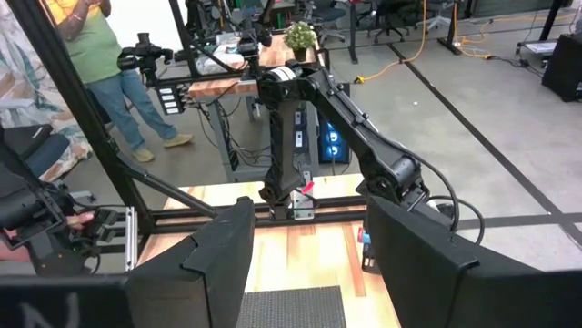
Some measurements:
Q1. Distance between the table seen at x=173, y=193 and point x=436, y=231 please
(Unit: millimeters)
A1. 714mm

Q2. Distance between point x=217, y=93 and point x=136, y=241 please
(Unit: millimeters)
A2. 1092mm

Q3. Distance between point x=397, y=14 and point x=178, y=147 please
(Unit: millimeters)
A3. 4057mm

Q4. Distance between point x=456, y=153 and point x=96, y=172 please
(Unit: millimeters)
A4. 3098mm

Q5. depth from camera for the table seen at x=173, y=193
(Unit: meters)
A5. 0.714m

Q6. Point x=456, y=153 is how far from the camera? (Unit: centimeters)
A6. 234.3cm

